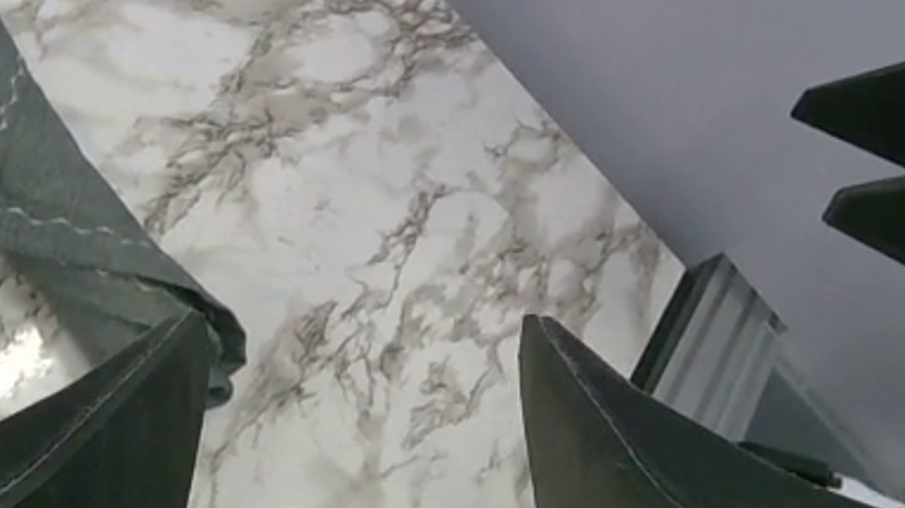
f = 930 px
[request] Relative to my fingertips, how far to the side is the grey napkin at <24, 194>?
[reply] left: 18.0 centimetres
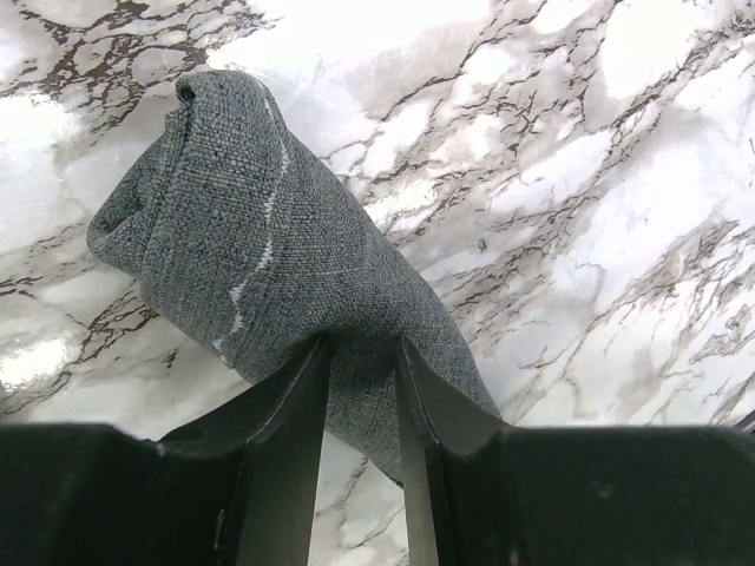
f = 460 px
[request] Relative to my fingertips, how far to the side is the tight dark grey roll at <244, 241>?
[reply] left: 2.9 centimetres
